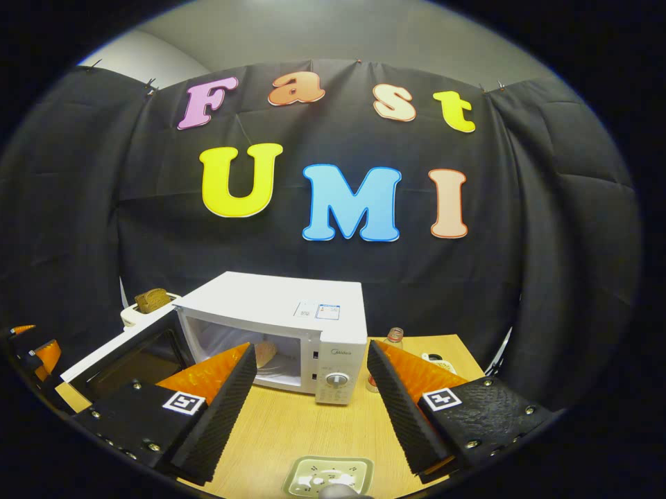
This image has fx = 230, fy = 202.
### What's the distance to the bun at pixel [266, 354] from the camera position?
approx. 0.473m

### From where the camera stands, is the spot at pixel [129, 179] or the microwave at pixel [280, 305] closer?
the microwave at pixel [280, 305]

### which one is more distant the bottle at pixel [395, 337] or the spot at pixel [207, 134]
the spot at pixel [207, 134]

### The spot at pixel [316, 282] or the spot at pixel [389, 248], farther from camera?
the spot at pixel [389, 248]

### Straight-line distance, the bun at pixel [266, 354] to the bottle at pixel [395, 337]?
approx. 0.308m

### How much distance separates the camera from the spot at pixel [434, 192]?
approx. 0.765m

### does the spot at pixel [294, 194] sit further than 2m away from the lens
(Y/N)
N

